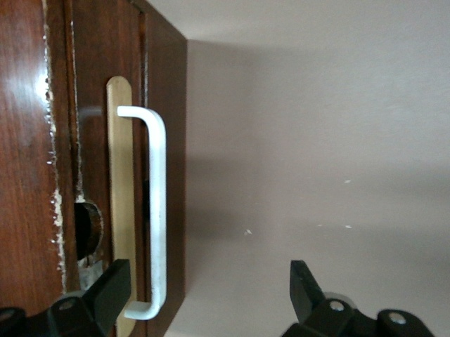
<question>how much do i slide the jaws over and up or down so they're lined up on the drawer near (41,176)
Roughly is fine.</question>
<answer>9 cm to the left / 6 cm up</answer>
